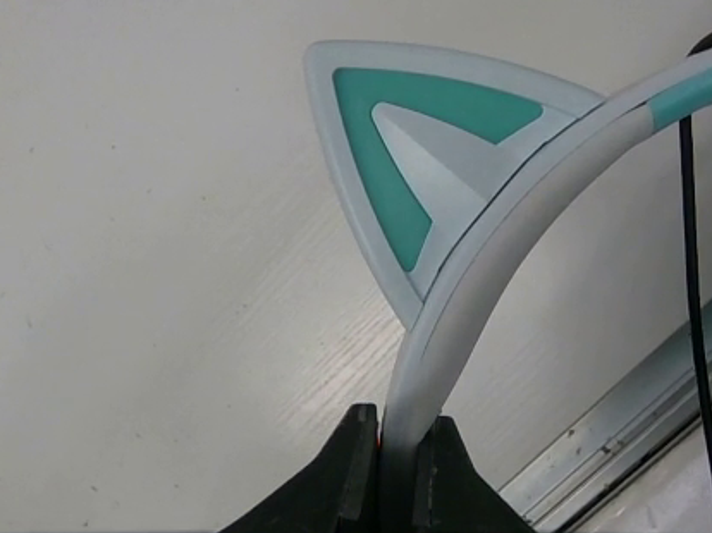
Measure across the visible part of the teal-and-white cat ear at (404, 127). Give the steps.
Actual size ≈ 4.0 cm
Endpoints: (312, 49), (490, 200)
Apparent size = √((490 − 312)² + (200 − 49)²) = 233 px
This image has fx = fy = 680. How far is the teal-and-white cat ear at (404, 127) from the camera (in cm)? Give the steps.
Distance = focal length × actual size ÷ apparent size = 680 × 4.0 ÷ 233 = 11.7 cm
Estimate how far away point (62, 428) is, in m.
0.426
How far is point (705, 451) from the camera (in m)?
0.347
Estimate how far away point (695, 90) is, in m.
0.112
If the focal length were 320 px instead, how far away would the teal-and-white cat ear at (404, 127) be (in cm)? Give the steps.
Distance = focal length × actual size ÷ apparent size = 320 × 4.0 ÷ 233 = 5.5 cm
